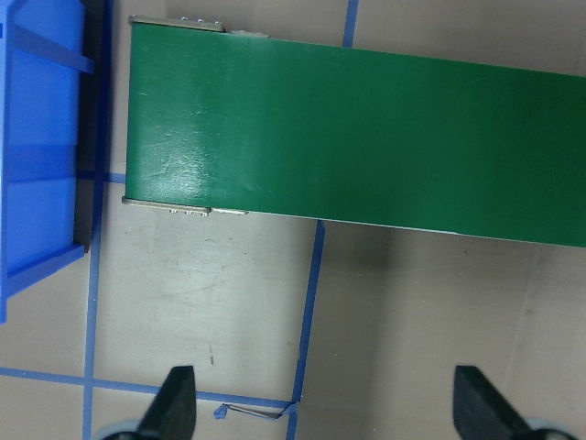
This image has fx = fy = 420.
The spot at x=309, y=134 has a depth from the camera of 0.374 m.
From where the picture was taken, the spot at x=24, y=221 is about 0.357 m away.
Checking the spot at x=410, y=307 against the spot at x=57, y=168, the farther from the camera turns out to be the spot at x=410, y=307.
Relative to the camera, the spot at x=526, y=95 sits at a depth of 0.371 m.
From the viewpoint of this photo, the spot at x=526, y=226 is 0.389 m away.
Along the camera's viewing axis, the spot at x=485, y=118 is 0.374 m out.
